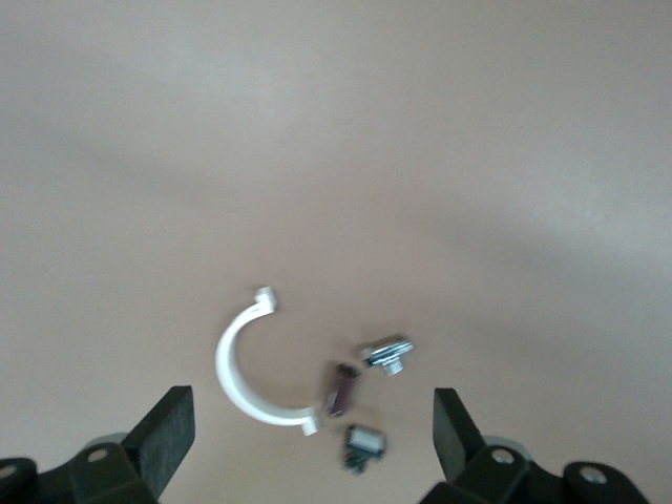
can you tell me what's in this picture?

a white c-shaped piece and three small parts, one of them shiny metal, lie on a plain pale surface, with two black gripper fingers at the bottom edge.

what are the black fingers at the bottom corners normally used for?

gripping and picking things up

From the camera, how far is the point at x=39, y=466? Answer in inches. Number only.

24

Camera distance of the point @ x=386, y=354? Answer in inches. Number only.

19

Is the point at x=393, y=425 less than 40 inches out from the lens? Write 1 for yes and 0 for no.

1

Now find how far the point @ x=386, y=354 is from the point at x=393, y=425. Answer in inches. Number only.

5

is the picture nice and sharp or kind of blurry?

a bit soft and blurry

